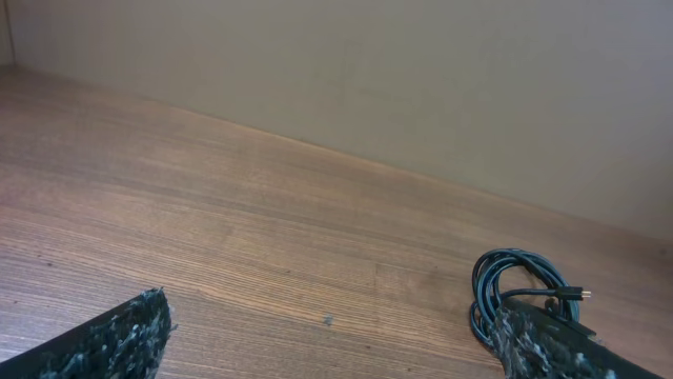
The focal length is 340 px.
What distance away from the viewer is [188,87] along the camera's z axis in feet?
1.93

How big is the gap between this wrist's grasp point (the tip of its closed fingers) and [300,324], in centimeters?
21.5

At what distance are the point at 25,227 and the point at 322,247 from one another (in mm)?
274

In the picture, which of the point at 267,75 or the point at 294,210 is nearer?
the point at 294,210

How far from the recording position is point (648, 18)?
1.667 ft

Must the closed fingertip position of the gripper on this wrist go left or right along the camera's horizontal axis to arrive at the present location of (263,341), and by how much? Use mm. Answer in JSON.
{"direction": "left", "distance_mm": 58}

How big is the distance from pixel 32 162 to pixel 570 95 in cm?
76.5

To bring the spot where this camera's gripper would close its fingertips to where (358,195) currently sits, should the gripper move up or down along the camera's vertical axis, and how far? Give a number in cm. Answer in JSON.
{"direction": "up", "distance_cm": 2.6}

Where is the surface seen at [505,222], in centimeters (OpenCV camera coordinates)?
(28.2, 5.4, 57.0)

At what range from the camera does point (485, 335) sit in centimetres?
32.9

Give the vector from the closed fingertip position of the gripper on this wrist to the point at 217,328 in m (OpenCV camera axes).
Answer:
(-0.094, 0.075, 0.172)

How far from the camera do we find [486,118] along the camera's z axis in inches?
23.29

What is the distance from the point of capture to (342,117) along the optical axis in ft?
1.98

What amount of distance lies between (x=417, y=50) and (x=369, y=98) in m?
0.11

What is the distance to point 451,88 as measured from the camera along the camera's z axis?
1.872 ft

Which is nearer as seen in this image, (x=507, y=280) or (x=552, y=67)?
(x=507, y=280)

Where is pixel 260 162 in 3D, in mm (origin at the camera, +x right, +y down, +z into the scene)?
(-115, -42, 510)

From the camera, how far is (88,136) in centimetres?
44.3

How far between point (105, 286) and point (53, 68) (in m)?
0.52

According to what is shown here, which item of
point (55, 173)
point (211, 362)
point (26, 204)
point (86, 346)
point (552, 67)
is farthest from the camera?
point (552, 67)

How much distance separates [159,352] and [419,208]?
1.540ft

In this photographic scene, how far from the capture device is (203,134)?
1.767ft

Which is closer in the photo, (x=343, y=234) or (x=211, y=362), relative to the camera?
(x=211, y=362)

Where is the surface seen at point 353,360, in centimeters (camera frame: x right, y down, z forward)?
(1.4, 13.9, 27.7)

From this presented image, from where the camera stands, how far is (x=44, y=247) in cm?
28.5

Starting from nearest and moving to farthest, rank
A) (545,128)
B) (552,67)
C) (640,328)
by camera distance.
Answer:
1. (640,328)
2. (552,67)
3. (545,128)

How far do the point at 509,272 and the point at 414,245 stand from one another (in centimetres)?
13.4
